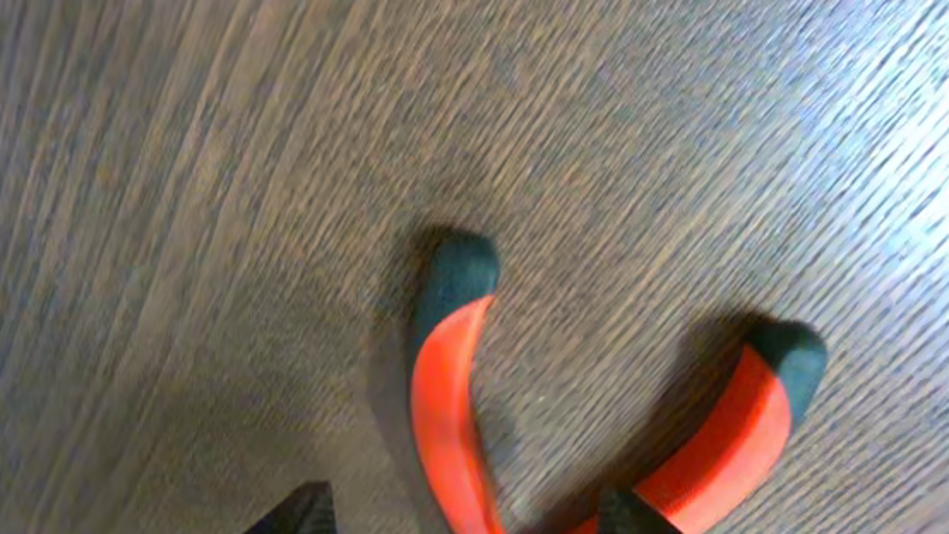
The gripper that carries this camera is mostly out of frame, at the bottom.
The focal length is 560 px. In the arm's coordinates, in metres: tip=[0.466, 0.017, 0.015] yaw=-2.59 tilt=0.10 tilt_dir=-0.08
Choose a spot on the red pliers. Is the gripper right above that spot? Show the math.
Red pliers: pixel (716, 468)
Spot straight below the gripper: (464, 460)
Gap right in the image ≈ 0.047 m
Gap up in the image ≈ 0.000 m
Image right, in the arm's axes = (cos(yaw), sin(yaw)) = (cos(-2.59), sin(-2.59)) = (-0.852, -0.524)
Image up, in the arm's axes = (-sin(yaw), cos(yaw)) = (0.524, -0.852)
Move = gap right × image right + gap up × image up = 0.047 × (-0.852, -0.524) + 0.000 × (0.524, -0.852) = (-0.040, -0.025) m
Goal = tip + move = (0.466, 0.017) + (-0.040, -0.025) = (0.426, -0.008) m
Distance to move = √((-0.040)² + (-0.025)²) = 0.047 m
Lined up (within 0.02 m)? 0.047 ≥ 0.02, so no
